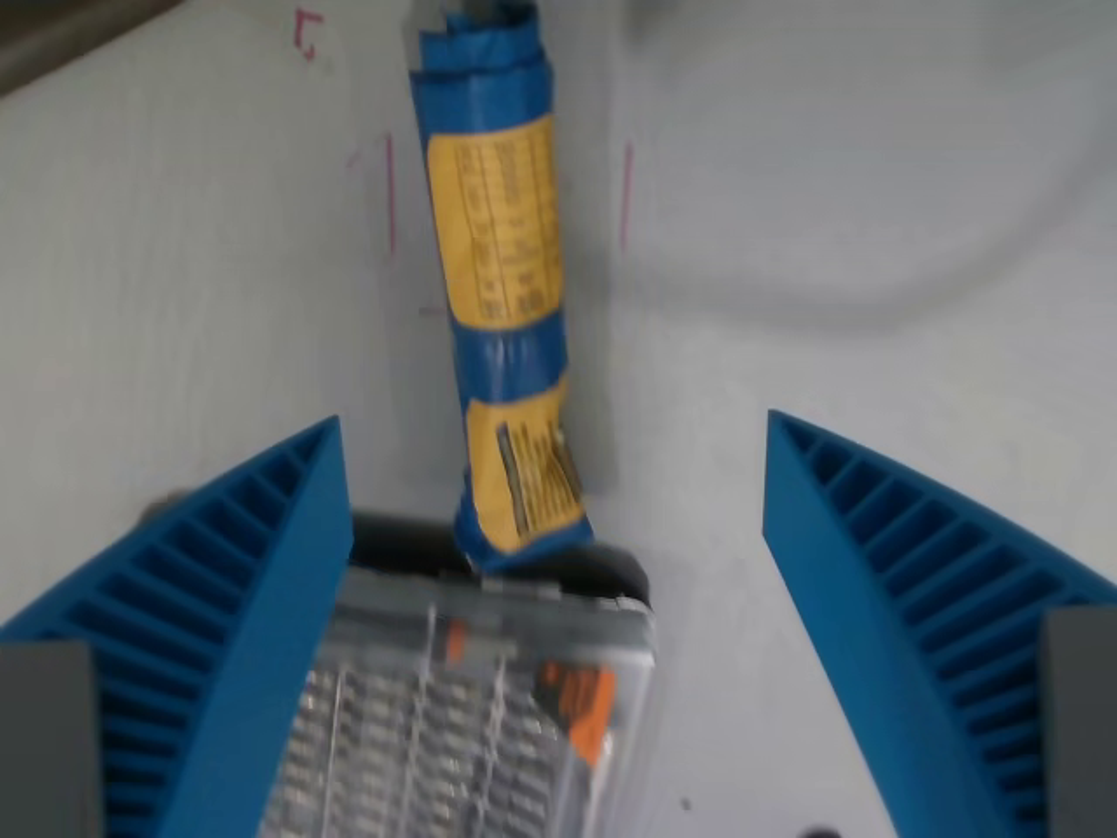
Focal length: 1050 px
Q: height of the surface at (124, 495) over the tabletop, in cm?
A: 0.0 centimeters
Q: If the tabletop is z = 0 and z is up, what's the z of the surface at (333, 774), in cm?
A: 2.0 centimeters
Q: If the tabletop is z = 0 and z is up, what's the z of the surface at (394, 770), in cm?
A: 2.2 centimeters
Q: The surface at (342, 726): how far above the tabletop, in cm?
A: 2.0 centimeters
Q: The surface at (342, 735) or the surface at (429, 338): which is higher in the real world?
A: The surface at (342, 735)
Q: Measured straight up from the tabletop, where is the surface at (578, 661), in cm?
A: 2.5 centimeters
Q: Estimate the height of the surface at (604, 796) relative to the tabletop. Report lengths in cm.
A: 2.5 centimeters
